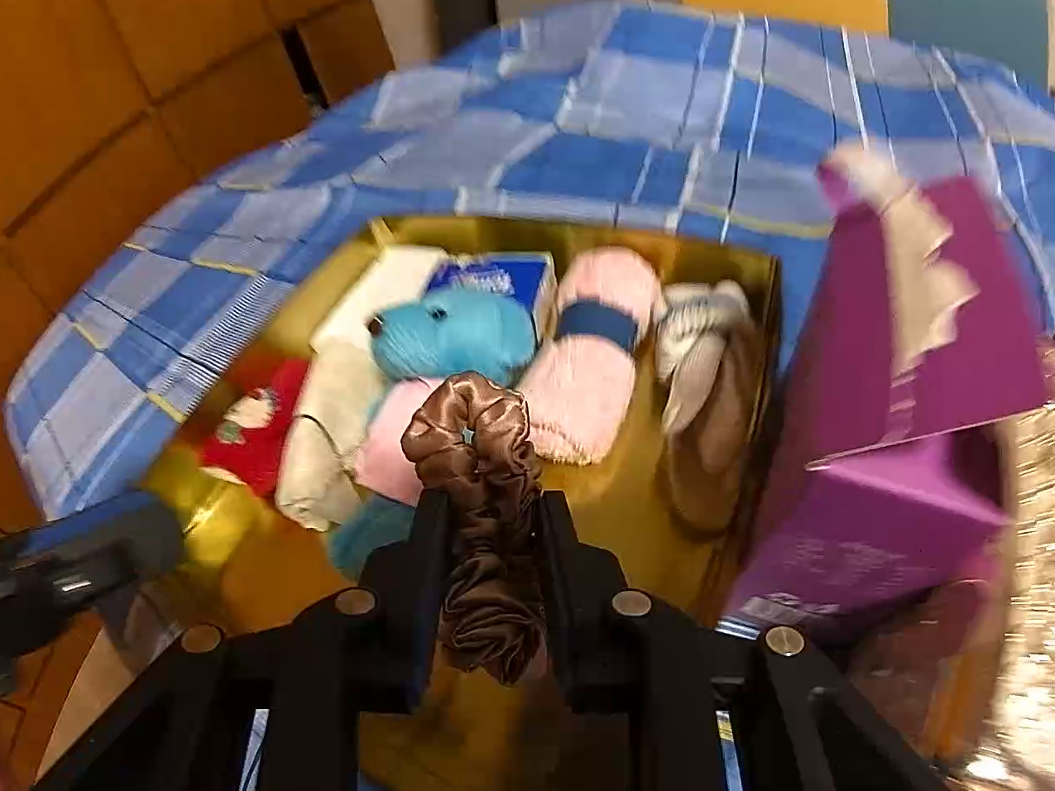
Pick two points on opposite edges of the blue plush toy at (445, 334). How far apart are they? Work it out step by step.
Actual size: about 7.5 cm
Opposite edges: (369, 330), (536, 339)
Size in the image = sqrt((536 - 369)^2 + (339 - 330)^2) = 167 px
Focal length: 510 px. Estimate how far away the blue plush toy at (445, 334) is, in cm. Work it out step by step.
Depth = focal length * actual size / size in the image = 510 * 7.5 / 167 = 22.9 cm
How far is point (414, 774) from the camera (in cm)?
15.5
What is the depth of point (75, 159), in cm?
61.7
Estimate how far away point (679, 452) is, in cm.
20.8
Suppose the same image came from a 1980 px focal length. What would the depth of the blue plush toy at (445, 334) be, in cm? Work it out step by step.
Depth = focal length * actual size / size in the image = 1980 * 7.5 / 167 = 88.9 cm
